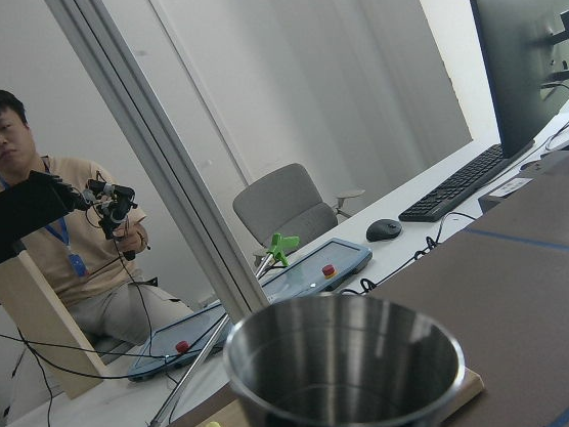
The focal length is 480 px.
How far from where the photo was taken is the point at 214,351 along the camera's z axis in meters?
1.079

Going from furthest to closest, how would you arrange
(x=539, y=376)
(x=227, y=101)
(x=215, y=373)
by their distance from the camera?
(x=227, y=101) → (x=215, y=373) → (x=539, y=376)

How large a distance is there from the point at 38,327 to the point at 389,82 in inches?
83.05

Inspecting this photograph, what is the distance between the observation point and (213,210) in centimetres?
66.8

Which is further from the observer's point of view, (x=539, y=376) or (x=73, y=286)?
(x=73, y=286)

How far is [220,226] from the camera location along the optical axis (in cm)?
67.4

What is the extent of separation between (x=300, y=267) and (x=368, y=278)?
0.238 m

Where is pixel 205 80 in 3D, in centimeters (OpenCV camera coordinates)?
(-43.0, -72.2, 261.4)

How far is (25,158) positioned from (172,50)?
3.799 ft

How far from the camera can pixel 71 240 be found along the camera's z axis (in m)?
1.625

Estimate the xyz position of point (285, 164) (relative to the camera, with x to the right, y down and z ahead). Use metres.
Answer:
(0.003, -0.289, 2.811)

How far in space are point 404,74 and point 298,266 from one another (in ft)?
5.361

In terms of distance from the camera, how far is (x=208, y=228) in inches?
26.30

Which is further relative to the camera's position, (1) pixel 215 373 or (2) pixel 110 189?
(2) pixel 110 189

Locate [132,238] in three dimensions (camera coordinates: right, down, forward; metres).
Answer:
(-0.483, 0.078, 1.520)

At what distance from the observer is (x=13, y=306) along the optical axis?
1.171m

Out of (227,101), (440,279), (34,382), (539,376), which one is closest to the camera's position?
(539,376)

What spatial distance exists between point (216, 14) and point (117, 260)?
1571mm

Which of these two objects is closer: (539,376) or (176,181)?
(539,376)

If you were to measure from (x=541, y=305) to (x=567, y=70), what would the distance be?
0.805 metres

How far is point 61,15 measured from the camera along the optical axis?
0.590 meters

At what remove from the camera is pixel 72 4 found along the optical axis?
1.936 feet

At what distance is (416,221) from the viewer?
4.174 feet
